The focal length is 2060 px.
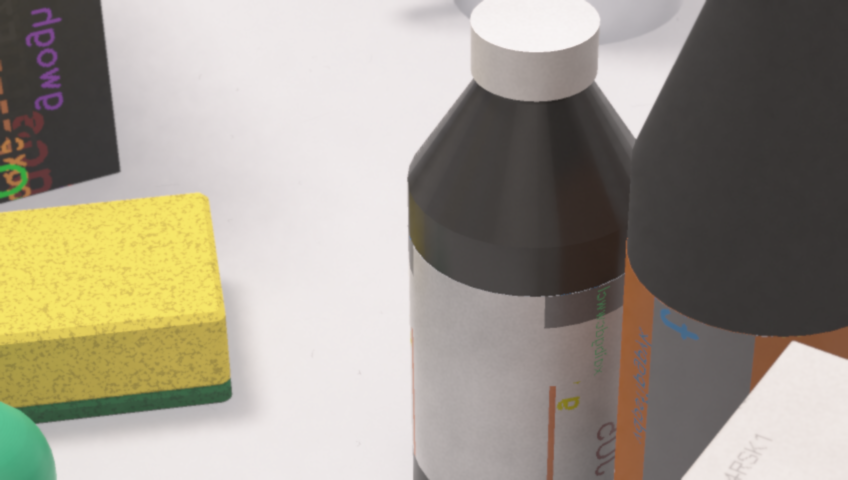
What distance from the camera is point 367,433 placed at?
22.66 inches

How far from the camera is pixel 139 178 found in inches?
26.90

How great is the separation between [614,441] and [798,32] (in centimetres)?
15.6

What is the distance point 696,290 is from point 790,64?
0.053 m

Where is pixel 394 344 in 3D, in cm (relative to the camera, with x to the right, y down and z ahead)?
(-0.9, 3.1, 60.8)

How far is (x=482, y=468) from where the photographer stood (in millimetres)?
519

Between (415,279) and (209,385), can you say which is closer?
(415,279)

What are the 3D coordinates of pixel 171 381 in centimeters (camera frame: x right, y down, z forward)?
(-7.1, 4.0, 57.9)

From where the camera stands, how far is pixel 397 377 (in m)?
0.596

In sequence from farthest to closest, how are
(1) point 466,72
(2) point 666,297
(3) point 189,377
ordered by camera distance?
(1) point 466,72, (3) point 189,377, (2) point 666,297

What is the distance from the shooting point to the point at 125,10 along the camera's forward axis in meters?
0.778

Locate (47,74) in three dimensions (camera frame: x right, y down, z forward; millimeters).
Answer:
(-120, -53, 653)

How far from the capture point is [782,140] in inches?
15.89

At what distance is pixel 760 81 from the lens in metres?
0.402

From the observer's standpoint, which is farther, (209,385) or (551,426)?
(209,385)

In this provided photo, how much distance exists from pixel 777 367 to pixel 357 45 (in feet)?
1.435

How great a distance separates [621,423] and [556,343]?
0.033m

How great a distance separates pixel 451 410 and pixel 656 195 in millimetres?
114

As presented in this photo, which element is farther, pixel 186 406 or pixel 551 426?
pixel 186 406

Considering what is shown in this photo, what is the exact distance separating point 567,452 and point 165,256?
14.3 centimetres

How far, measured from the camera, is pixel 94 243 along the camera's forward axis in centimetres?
59.7

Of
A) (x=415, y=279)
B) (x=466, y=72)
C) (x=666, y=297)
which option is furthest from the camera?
(x=466, y=72)

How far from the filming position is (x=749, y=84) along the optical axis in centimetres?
40.3
